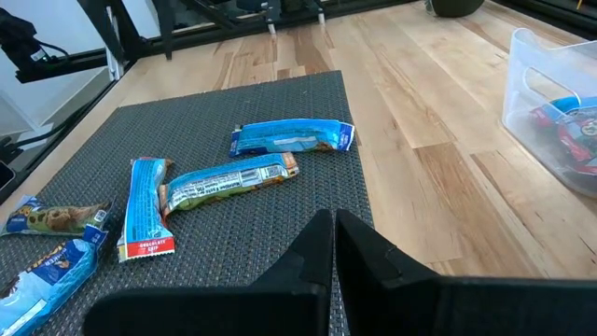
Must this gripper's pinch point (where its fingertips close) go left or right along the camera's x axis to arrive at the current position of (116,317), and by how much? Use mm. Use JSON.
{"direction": "left", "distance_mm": 33}

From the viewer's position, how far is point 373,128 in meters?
0.33

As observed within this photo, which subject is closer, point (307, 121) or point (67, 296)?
point (67, 296)

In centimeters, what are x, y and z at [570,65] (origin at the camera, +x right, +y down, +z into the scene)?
(18.4, -7.2, 20.7)

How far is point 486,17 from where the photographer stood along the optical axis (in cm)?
51.1

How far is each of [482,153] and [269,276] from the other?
0.27 metres

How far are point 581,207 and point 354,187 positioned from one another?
0.16 metres

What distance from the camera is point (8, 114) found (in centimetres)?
224.9

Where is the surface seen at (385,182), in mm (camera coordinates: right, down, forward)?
(71, 11, 261)

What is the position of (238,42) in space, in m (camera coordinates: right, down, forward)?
(-0.140, -0.274, 0.651)

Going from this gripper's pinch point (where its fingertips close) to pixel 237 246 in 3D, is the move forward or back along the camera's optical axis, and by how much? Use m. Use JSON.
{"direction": "forward", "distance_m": 0.127}

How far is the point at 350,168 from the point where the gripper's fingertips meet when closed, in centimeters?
17.7

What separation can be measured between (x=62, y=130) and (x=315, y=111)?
1.310 ft

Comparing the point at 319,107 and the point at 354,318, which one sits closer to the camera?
the point at 354,318

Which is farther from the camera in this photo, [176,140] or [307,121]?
[176,140]

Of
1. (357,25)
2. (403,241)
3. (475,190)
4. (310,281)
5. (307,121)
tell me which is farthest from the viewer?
(357,25)

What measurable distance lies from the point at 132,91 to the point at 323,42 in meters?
0.35

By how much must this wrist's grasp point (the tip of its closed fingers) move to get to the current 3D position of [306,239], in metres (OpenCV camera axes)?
(-0.010, 0.000, -0.030)

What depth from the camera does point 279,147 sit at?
30.4cm

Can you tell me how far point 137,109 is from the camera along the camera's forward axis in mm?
473

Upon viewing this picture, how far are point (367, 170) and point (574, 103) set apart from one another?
0.608 feet

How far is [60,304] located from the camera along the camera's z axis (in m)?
0.22

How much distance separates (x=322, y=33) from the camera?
0.60 metres

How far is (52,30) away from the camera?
1.94 meters

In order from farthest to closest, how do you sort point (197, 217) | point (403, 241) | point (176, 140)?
point (176, 140)
point (197, 217)
point (403, 241)

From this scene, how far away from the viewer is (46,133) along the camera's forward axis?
1.452 feet
